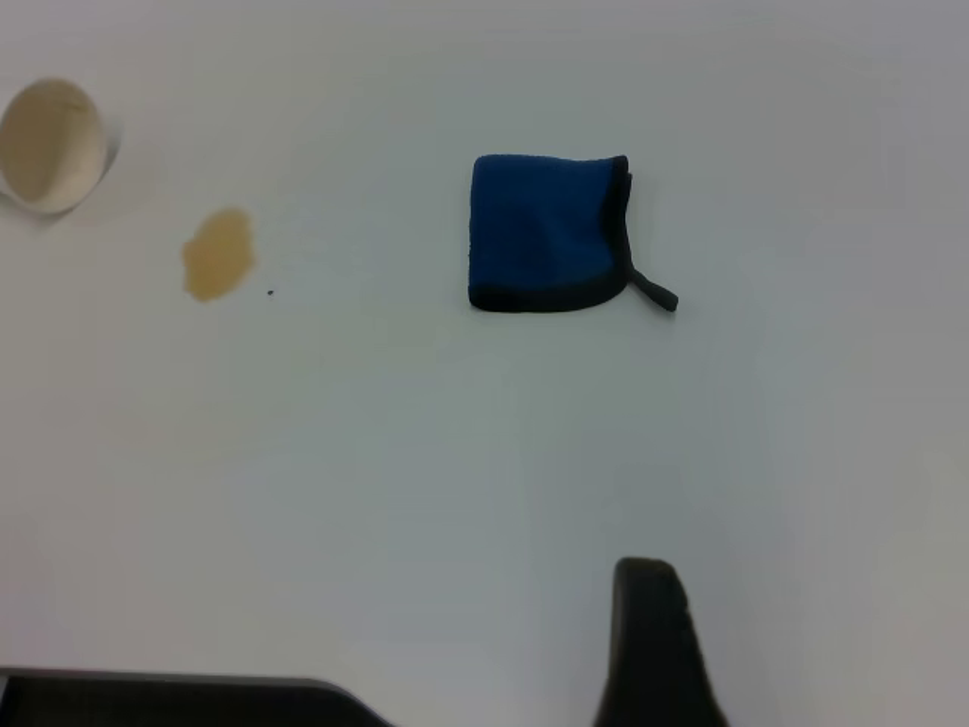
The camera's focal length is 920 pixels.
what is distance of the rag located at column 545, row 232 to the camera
23.6 inches
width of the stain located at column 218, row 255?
1.9 inches
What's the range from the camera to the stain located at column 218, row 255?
24.3 inches
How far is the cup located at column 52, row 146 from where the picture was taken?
25.2 inches
